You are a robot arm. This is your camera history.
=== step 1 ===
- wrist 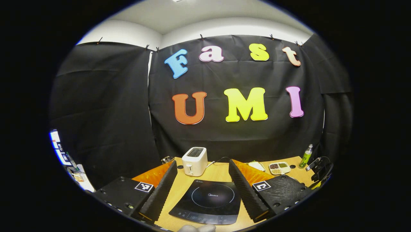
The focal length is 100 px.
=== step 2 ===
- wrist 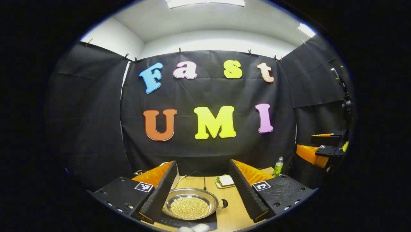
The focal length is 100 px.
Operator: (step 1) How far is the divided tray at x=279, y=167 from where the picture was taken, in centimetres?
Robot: 46.6
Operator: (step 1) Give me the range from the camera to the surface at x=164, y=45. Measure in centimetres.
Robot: 88.4
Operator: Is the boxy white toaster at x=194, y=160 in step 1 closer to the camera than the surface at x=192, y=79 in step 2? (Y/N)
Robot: Y
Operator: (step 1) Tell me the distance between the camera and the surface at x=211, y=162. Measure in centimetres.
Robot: 69.7
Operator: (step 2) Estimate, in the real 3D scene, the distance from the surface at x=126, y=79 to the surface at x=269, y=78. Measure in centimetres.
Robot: 152.6
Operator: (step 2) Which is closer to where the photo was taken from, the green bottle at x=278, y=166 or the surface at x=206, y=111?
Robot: green bottle at x=278, y=166
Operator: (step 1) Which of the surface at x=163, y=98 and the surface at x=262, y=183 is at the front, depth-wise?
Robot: surface at x=262, y=183
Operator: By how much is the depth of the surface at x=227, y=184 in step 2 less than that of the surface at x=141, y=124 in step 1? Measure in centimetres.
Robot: 28.0
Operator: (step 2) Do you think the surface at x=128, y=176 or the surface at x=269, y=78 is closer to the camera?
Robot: surface at x=128, y=176
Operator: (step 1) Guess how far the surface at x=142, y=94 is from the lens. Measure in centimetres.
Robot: 81.1
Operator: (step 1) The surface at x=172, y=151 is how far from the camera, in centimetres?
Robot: 88.8
